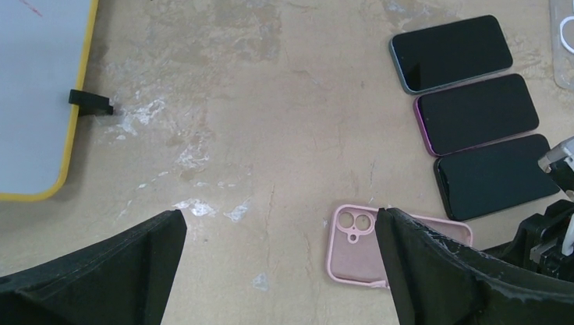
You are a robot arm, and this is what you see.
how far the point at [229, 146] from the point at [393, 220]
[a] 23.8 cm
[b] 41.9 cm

[a]

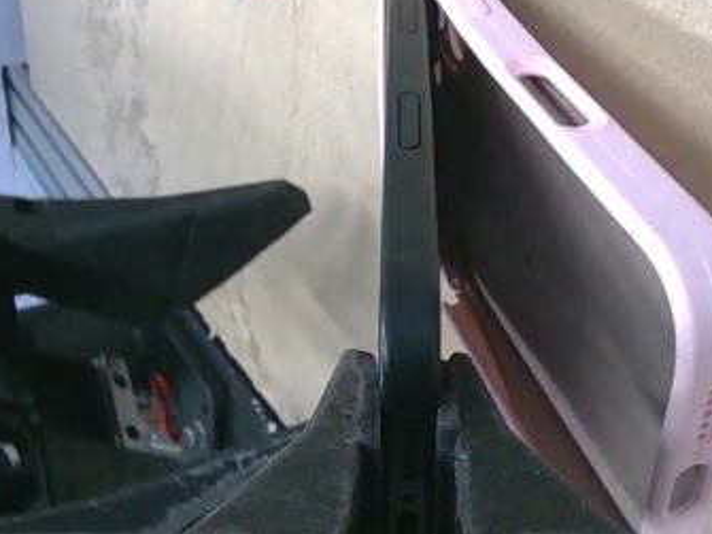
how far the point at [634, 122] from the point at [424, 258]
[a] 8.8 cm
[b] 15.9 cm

[a]

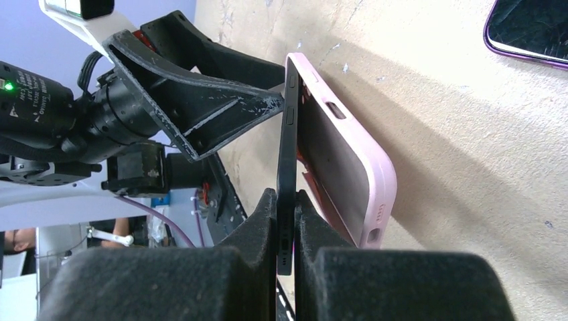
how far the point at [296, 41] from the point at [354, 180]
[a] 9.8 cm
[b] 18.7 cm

[b]

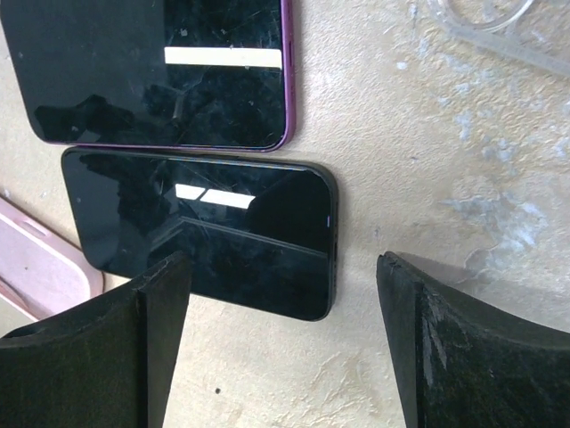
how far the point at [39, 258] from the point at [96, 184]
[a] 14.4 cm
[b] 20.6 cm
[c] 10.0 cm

[c]

